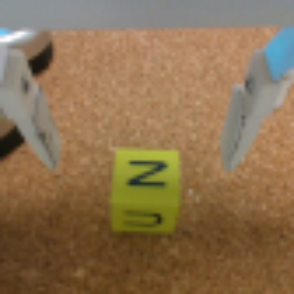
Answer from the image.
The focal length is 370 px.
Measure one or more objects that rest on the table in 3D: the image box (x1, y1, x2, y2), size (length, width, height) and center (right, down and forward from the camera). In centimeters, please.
1. yellow letter cube: [112, 150, 178, 234], [3.4, 3.3, 3.4], [-0.1, 2.6, 20.4] cm

